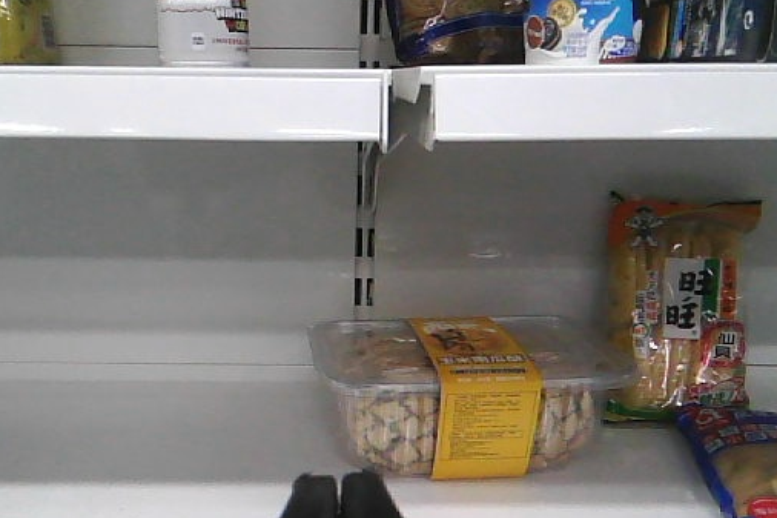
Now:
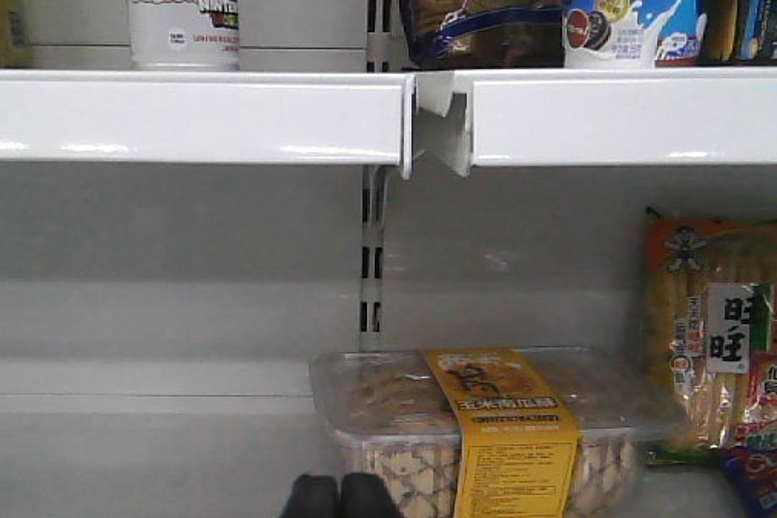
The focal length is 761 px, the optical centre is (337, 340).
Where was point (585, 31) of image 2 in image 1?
[541, 34]
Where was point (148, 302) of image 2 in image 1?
[163, 278]
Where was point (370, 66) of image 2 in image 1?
[363, 64]
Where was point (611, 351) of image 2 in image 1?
[582, 322]
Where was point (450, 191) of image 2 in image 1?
[435, 178]
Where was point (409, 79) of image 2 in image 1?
[386, 73]
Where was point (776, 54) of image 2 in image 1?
[695, 53]
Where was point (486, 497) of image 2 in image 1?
[462, 440]
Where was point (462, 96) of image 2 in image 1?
[428, 86]
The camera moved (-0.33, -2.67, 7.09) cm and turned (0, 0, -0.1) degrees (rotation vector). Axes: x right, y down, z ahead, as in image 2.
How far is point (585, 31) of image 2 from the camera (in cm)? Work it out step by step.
In image 1: (541, 34)
Lens distortion: small
Corrected for the turn = (541, 34) rotated by (0, 0, 0.1) degrees = (542, 34)
Disparity in x = 542 - 585 = -43 px
Pixels from centre = 542 - 337 = 205 px
Depth = (focal length * move right - pixels from centre * move ahead) / disparity = (761 * (-0.33) - 205 * 7.09) / (-43) = (-251.13 - 1453.45) / (-43) = -1704.58 / (-43) = 39.6 cm
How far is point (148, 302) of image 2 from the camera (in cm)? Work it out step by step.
In image 1: (163, 278)
Lens distortion: small
Corrected for the turn = (163, 278) rotated by (0, 0, 0.1) degrees = (163, 278)
Disparity in y = 278 - 302 = -24 px
Pixels from centre = 278 - 340 = -62 px
Depth = (focal length * move down - pixels from centre * move ahead) / disparity = (761 * (-2.67) - (-62) * 7.09) / (-24) = (-2031.87 - (-439.58)) / (-24) = -1592.29 / (-24) = 66.3 cm
